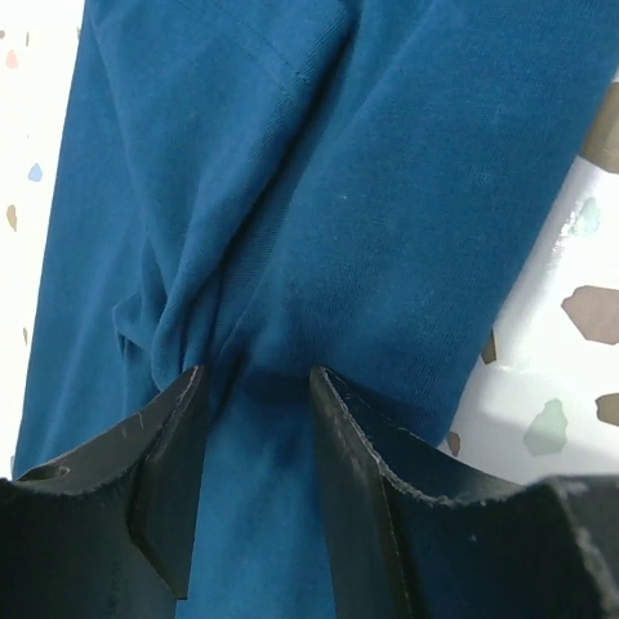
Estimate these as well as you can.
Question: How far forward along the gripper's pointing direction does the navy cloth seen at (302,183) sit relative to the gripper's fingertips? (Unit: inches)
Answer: ~1.6 inches.

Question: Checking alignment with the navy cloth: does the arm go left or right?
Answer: Right.

